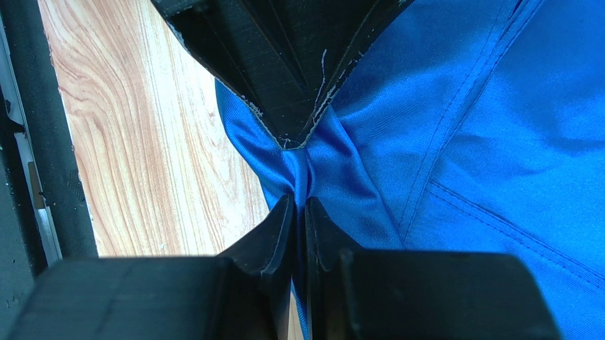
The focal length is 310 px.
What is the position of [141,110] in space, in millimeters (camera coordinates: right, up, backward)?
(-84, 32, -163)

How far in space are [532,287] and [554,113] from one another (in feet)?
0.49

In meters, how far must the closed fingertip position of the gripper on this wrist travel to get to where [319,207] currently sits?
0.02

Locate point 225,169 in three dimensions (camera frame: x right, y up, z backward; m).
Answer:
(-0.039, 0.000, -0.164)

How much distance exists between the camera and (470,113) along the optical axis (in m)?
0.15

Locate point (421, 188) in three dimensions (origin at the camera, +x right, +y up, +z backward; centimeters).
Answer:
(6.2, -1.0, -15.2)

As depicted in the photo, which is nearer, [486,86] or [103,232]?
[486,86]

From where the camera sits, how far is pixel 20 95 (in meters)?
0.18

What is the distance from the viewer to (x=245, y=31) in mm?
91

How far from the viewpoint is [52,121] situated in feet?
0.60

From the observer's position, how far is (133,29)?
0.16 m

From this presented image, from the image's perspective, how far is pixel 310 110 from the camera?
12.1cm

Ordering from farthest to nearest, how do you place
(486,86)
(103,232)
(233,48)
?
(103,232) → (486,86) → (233,48)

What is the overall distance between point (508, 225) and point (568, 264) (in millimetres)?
35

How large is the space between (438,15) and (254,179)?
12.1cm

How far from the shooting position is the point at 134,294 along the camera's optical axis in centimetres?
3.2

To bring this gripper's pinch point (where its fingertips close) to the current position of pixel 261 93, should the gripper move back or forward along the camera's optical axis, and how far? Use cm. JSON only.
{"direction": "back", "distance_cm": 3.6}

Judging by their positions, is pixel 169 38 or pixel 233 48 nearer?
pixel 233 48

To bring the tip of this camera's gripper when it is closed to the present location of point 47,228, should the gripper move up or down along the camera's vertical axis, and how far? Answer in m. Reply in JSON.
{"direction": "down", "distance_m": 0.020}

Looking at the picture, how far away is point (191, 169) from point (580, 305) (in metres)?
0.21

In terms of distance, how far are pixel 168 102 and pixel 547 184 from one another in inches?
7.69

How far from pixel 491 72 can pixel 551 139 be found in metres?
0.04

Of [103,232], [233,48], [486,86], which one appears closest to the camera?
[233,48]

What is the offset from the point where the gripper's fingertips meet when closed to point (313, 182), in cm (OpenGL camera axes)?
(0.8, 1.1, -0.4)

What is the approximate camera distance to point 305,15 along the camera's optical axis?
0.09m

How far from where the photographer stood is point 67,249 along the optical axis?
0.630ft
